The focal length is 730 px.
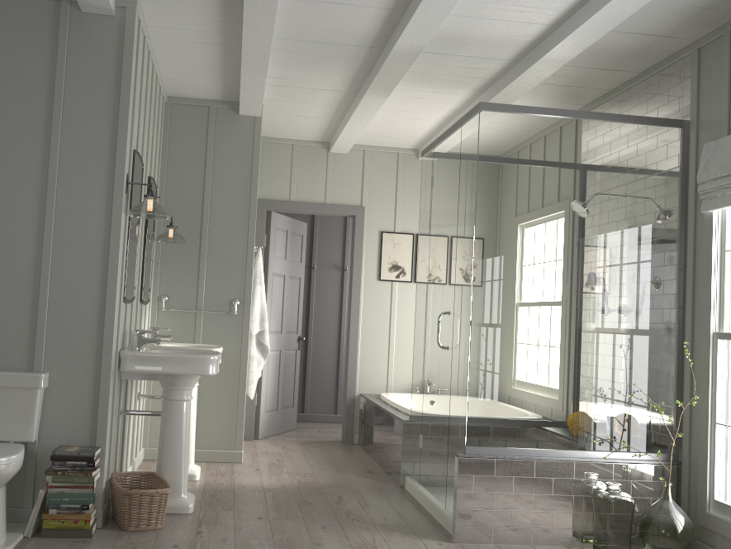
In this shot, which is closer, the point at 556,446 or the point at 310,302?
the point at 556,446

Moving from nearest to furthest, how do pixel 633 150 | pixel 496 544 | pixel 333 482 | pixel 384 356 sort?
pixel 496 544
pixel 633 150
pixel 333 482
pixel 384 356

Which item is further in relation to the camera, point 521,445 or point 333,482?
point 333,482

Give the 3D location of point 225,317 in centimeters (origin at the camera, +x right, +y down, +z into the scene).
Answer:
(-108, 33, 556)

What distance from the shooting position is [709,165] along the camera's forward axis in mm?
3952

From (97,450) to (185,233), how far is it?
2317 millimetres

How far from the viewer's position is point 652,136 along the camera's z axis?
4231 millimetres

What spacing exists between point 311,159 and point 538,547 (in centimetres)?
407

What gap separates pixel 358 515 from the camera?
427cm

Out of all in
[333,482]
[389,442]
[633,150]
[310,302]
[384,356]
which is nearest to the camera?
[633,150]

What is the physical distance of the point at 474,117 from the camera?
4132 millimetres

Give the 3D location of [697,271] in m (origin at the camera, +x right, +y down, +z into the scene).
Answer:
(1.78, -0.02, 4.08)

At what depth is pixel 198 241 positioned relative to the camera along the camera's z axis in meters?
5.55

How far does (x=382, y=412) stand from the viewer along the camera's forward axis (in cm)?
576

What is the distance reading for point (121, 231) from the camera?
3767 mm

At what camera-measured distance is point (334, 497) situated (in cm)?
466

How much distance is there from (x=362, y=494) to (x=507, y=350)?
1.53 metres

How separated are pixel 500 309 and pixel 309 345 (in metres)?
4.23

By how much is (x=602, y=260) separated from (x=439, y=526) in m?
1.74

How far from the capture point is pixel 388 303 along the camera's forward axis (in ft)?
22.5

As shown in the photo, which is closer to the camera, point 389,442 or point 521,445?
point 521,445

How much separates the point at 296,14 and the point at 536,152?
4.98 feet

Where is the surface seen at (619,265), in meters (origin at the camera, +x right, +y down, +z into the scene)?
(1.40, -0.05, 4.15)
